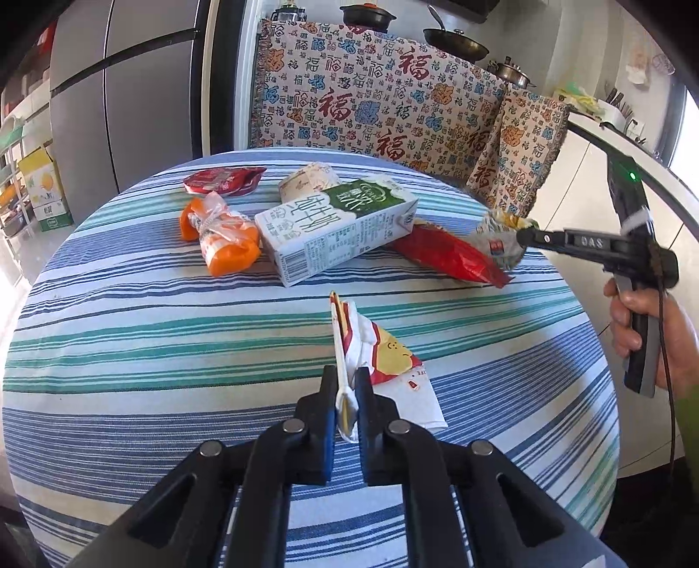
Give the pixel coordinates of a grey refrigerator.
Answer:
(127,101)

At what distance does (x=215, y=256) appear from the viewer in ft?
0.51

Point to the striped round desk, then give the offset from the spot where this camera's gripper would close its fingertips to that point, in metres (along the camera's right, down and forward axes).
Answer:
(130, 349), offset (-0.135, -0.004, -0.002)

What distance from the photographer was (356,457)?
0.13 meters

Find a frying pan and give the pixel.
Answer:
(457,44)

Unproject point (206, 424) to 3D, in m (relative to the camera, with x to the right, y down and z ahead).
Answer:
(-0.071, 0.063, 0.115)

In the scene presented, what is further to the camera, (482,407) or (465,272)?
(465,272)

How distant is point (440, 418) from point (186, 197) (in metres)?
0.32

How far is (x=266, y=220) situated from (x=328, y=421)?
14.1 cm

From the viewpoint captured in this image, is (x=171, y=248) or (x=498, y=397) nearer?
(x=498, y=397)

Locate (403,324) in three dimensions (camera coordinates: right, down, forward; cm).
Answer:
(4.2, 1.6, 18.9)

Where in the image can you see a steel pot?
(511, 74)

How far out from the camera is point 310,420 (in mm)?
79

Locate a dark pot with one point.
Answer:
[368,15]

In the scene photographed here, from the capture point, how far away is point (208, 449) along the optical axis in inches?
2.36

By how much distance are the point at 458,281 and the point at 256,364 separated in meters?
0.19

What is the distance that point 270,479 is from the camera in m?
0.05

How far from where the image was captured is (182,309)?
156mm

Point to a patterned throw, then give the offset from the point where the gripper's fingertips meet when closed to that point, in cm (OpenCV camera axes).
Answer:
[375, 104], offset (10.9, -72.2, 61.8)

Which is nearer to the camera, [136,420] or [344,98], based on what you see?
[136,420]

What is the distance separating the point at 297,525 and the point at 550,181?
1.06 metres

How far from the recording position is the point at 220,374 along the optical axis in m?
0.14

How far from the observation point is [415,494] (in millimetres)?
47
